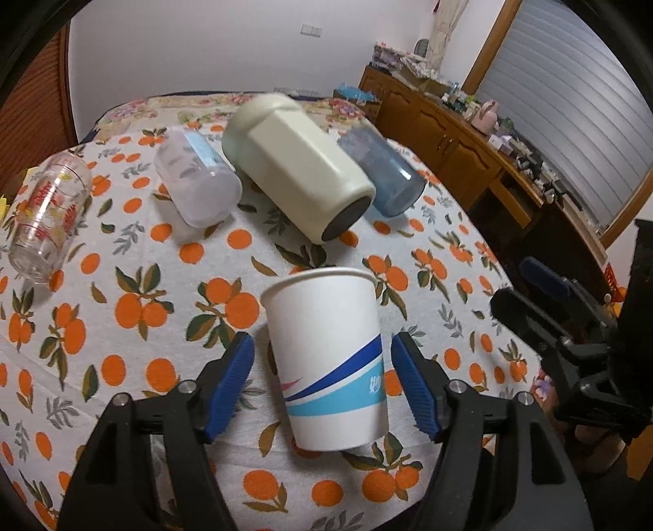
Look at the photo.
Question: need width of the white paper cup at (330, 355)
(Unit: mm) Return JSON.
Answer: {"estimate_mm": 51}

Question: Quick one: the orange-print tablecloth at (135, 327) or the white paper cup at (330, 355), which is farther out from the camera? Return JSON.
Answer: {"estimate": "orange-print tablecloth"}

